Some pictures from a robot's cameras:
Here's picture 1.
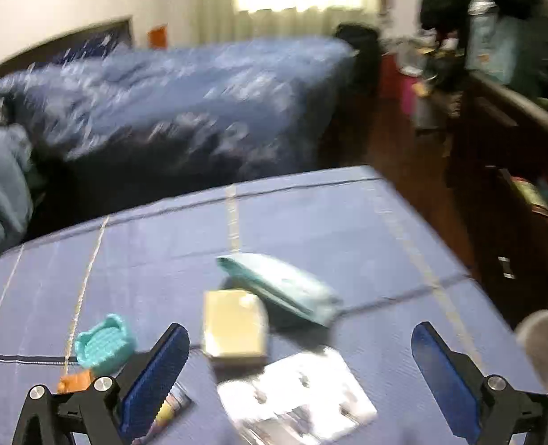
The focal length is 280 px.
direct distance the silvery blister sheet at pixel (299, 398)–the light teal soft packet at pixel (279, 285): 7 cm.
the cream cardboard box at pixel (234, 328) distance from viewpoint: 16 cm.
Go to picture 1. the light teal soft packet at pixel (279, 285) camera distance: 18 cm.
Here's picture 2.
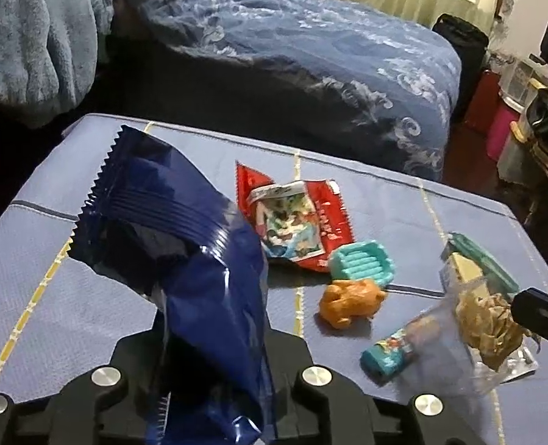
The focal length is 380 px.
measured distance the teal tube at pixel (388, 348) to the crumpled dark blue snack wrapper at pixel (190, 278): 18 cm.
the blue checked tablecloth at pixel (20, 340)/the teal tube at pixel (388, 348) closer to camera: The blue checked tablecloth.
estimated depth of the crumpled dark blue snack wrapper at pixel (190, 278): 8 cm.
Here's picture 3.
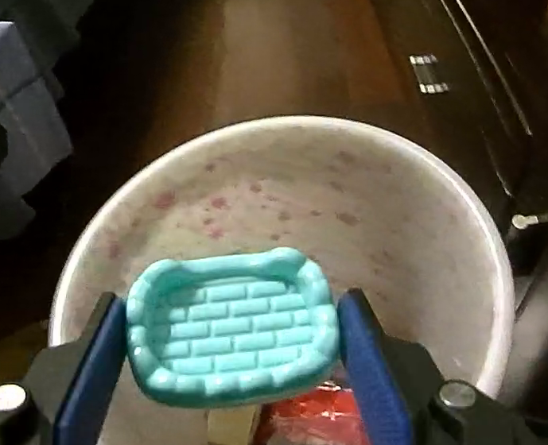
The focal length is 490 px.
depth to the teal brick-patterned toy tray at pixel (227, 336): 12 cm.
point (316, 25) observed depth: 109 cm.
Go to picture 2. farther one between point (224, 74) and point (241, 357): Point (224, 74).
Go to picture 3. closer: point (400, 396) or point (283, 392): Point (400, 396).
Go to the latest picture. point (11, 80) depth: 46 cm.
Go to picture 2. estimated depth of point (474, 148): 223 cm.
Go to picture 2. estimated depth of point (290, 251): 25 cm.
